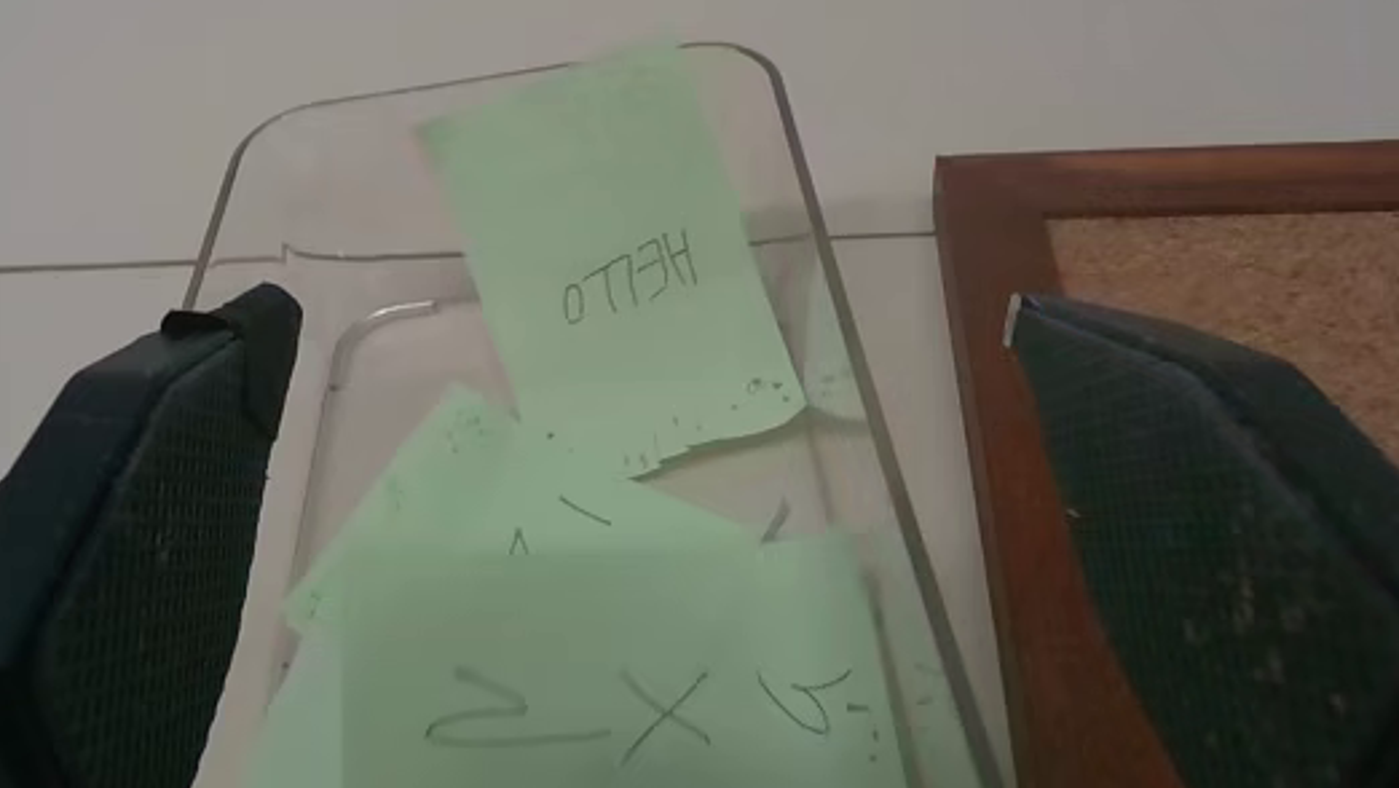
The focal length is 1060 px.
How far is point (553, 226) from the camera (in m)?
0.206
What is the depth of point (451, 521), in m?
0.193
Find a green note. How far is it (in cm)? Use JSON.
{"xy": [617, 261], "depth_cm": 20.6}
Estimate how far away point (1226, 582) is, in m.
0.069
